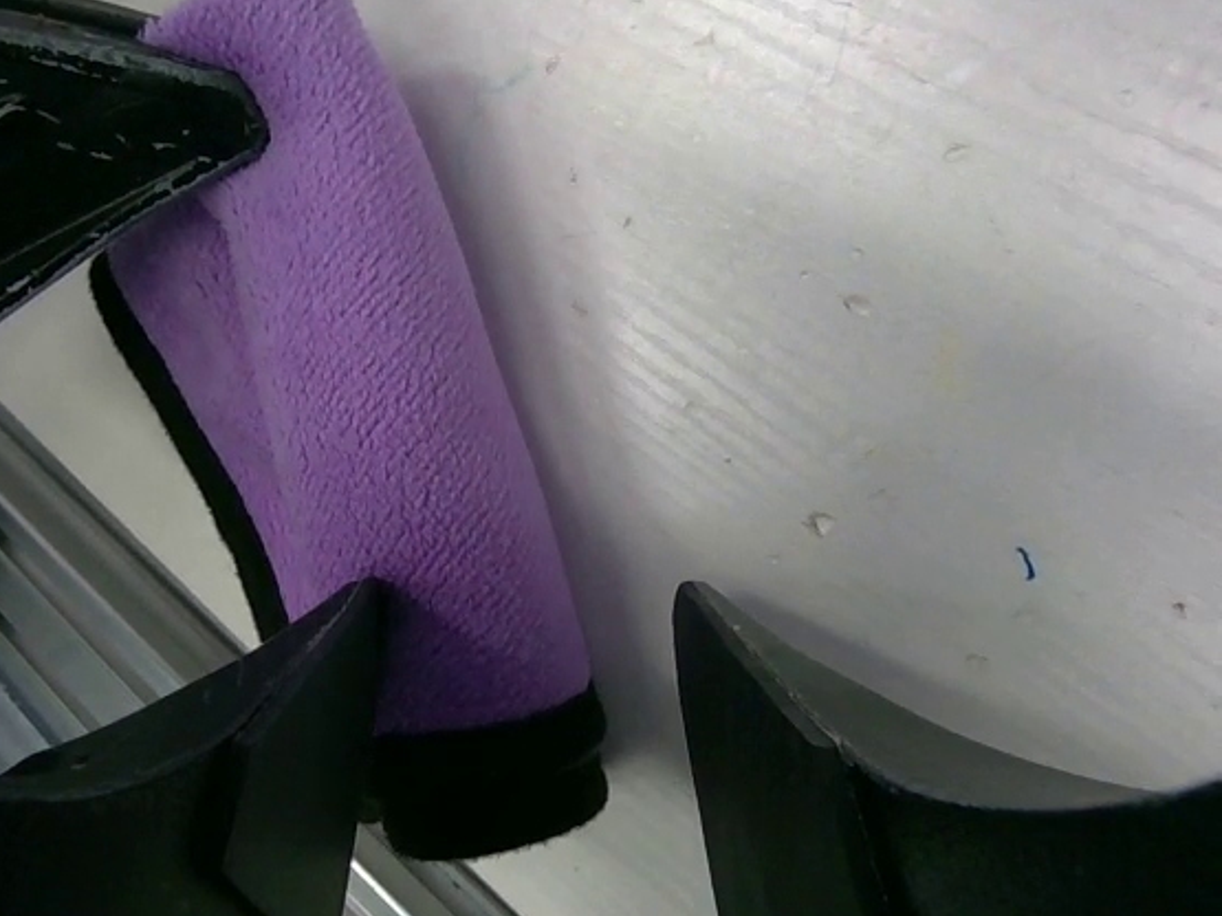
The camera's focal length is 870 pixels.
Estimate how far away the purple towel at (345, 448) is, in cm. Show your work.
Actual size ≈ 15.3 cm
Edge pixels: (178, 10), (499, 851)
Apparent size = √((499 − 178)² + (851 − 10)²) = 900 px
Depth = focal length × actual size ÷ apparent size = 870 × 15.3 ÷ 900 = 14.8 cm
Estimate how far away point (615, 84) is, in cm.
15.1
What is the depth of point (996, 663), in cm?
13.3
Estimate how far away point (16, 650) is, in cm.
29.4
